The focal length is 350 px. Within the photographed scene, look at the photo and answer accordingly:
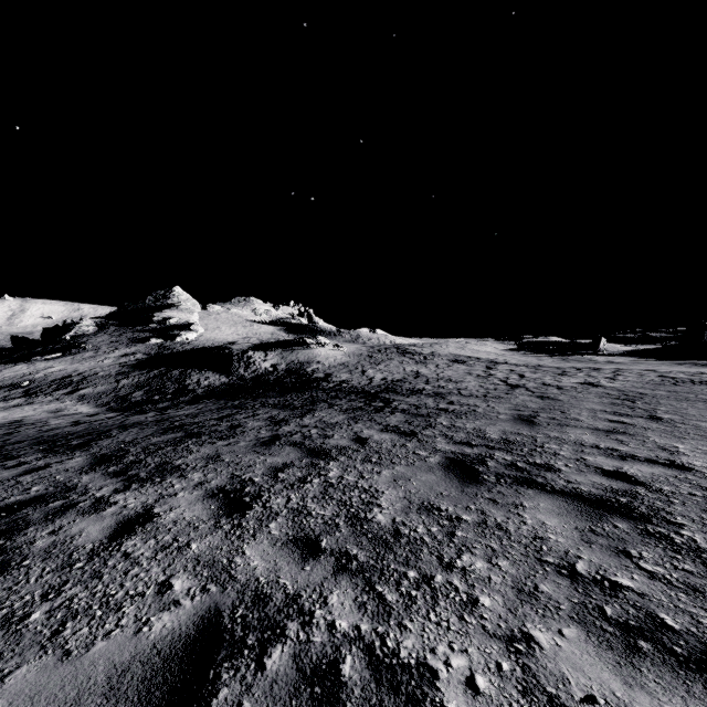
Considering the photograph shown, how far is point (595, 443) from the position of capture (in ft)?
20.3

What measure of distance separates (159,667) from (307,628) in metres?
0.82

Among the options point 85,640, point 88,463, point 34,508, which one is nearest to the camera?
point 85,640

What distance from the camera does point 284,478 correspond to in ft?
16.3

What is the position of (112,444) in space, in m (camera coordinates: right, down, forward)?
(-5.60, 2.11, 8.20)

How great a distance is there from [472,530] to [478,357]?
3648cm

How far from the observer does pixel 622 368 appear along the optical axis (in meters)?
26.5

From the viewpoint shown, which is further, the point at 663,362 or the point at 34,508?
the point at 663,362

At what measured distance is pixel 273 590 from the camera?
2561 millimetres

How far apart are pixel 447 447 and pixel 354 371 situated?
22.0 metres

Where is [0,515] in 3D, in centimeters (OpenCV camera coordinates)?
(-412, 189, 413)

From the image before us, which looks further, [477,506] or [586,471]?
[586,471]

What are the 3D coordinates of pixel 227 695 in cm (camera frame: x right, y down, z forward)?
(-63, 170, 176)

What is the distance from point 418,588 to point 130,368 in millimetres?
39835

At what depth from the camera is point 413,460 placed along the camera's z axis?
5.59 metres

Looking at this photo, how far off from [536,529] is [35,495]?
6232 millimetres

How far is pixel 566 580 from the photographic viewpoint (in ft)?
8.40

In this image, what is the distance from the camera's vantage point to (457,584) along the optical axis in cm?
255

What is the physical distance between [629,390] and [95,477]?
16081mm

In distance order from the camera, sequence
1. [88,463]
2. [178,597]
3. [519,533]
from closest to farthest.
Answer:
[178,597]
[519,533]
[88,463]

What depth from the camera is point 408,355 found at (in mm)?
37906

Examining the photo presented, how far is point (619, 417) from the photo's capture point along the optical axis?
8.45 meters

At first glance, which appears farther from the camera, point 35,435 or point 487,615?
point 35,435
